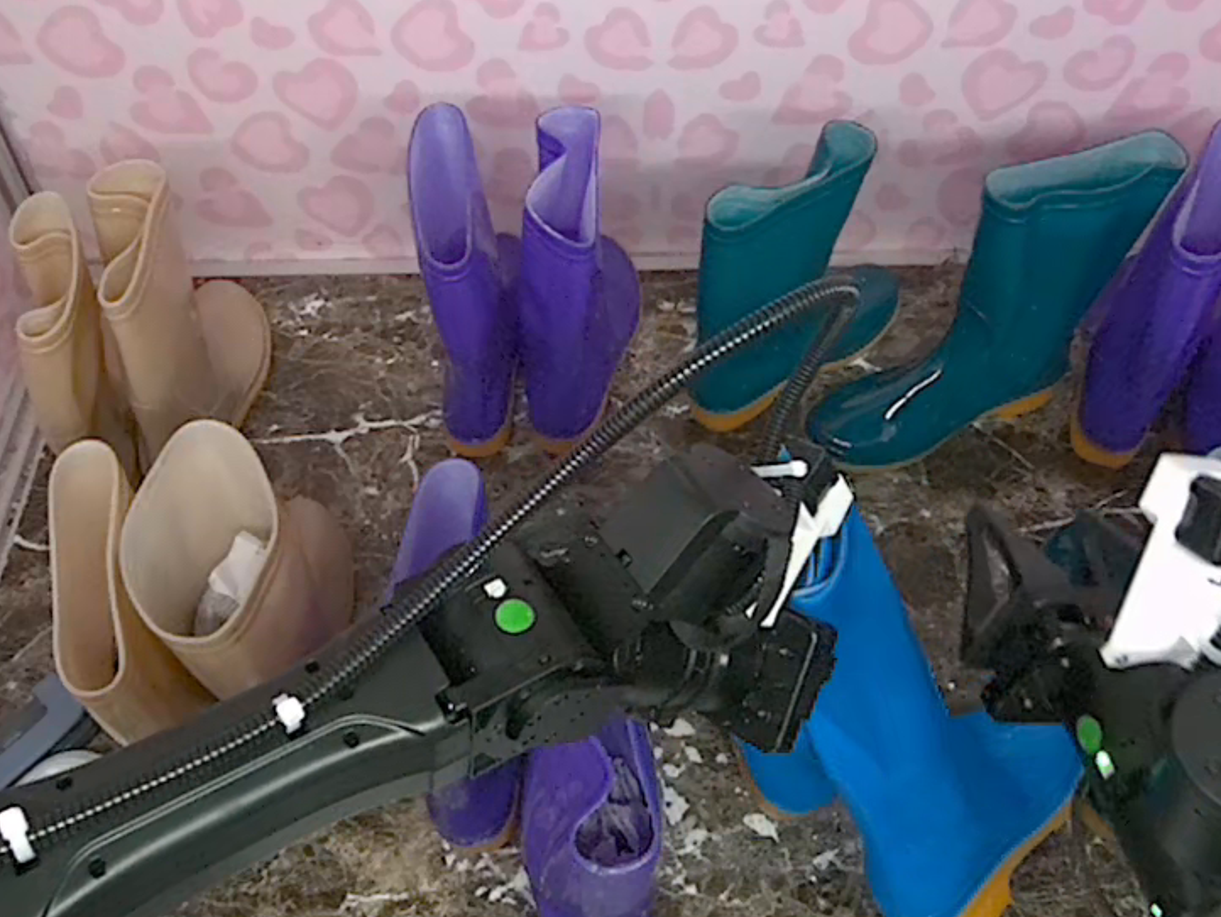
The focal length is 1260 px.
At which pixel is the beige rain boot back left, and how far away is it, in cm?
(43, 230), 90.1 cm
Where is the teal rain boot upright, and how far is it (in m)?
(1061, 225), 0.912 m
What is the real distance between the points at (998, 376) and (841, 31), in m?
0.322
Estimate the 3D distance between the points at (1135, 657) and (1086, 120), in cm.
73.9
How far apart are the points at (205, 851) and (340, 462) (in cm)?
66.1
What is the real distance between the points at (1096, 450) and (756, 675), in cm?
57.6
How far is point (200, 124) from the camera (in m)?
1.145
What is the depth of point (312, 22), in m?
1.070
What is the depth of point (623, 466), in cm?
110.0
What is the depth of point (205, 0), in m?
1.051
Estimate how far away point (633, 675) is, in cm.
55.7
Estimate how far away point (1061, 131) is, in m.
1.159
